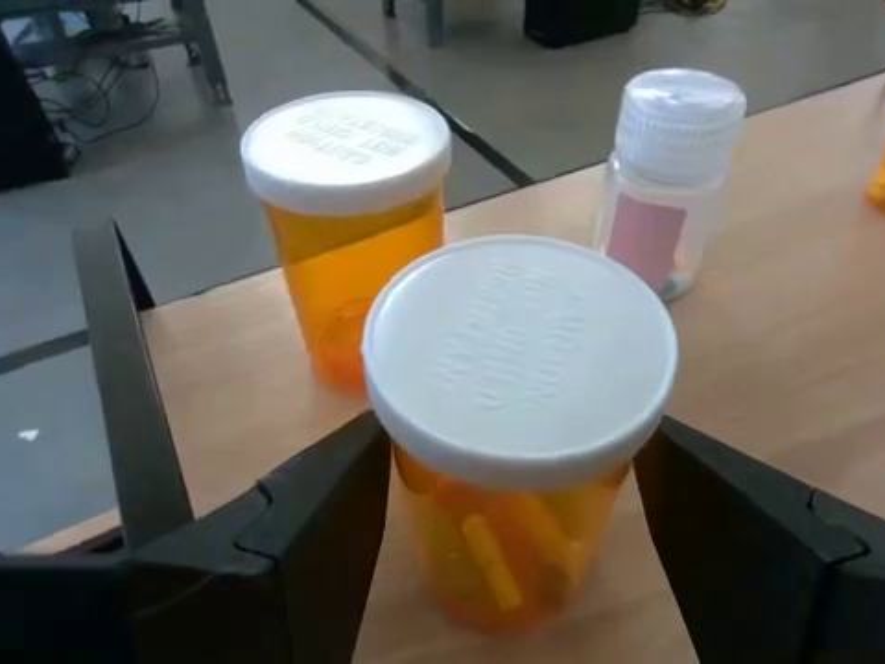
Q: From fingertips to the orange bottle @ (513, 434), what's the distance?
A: That's about 3.3 centimetres.
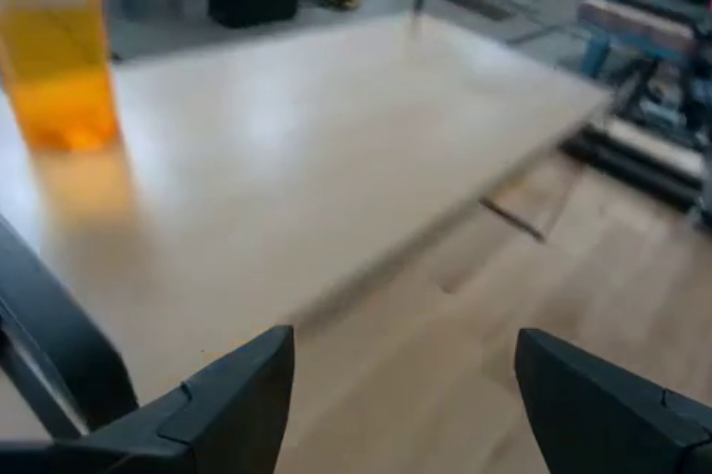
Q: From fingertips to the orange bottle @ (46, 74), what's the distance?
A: That's about 18.3 centimetres.
